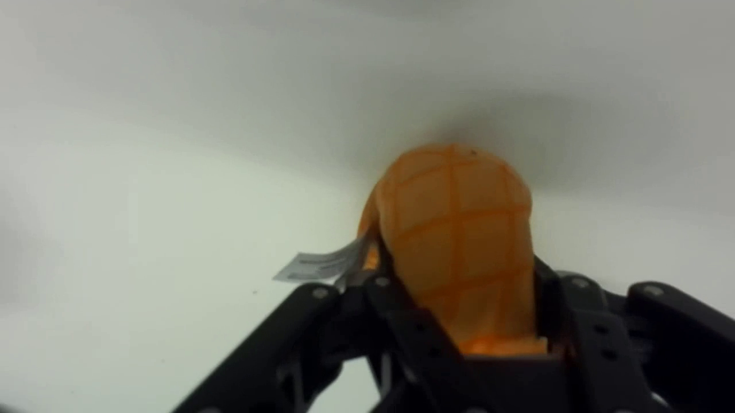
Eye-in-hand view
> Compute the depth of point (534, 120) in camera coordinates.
182 mm.
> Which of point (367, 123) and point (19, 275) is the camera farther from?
Point (19, 275).
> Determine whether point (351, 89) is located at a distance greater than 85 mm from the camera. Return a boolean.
True
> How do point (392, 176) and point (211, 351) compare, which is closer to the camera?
Point (392, 176).
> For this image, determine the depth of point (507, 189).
142 mm.
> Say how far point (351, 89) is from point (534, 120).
81 mm.
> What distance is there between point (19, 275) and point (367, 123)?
232 mm.
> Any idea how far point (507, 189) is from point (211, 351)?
203 mm.
